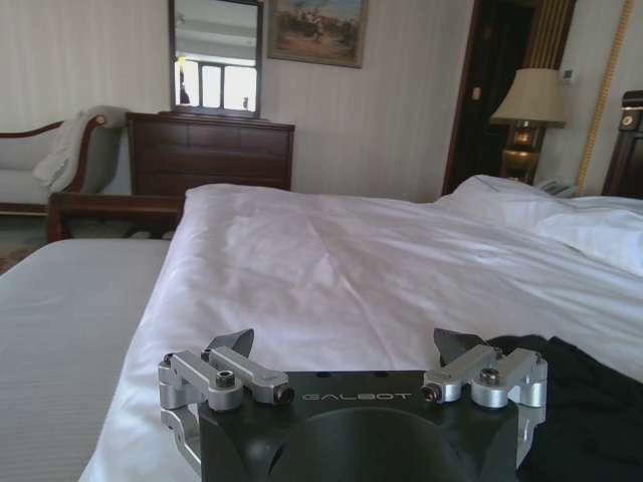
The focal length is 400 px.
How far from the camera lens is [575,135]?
92.03 inches

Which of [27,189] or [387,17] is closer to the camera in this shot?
[27,189]

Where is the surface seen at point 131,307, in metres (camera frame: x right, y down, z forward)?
(-0.442, 0.141, 0.908)

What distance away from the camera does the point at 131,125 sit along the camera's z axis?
263.3 centimetres

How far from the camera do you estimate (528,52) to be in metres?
2.685

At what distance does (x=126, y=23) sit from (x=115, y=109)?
828mm

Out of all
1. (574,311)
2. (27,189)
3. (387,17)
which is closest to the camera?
(574,311)

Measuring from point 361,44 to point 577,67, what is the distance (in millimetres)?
1629

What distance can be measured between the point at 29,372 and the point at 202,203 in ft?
2.313

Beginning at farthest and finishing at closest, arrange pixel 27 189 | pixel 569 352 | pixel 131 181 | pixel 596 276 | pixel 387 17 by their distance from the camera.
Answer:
pixel 387 17, pixel 131 181, pixel 27 189, pixel 596 276, pixel 569 352

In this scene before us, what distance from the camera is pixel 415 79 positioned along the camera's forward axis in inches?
135.95

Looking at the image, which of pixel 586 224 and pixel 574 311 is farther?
pixel 586 224

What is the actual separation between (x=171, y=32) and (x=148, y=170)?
1060 millimetres

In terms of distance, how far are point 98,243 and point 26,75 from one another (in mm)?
2360

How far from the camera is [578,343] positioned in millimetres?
590

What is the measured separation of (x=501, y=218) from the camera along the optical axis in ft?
4.512

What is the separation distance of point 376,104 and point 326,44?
646 mm

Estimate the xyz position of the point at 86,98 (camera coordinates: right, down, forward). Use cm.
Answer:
(-176.4, -110.5, 293.1)

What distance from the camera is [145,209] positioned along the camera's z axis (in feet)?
4.680

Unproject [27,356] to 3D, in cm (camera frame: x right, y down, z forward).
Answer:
(-53.1, 19.8, 70.5)

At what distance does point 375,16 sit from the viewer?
3225mm

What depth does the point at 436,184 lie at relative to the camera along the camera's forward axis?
12.437ft
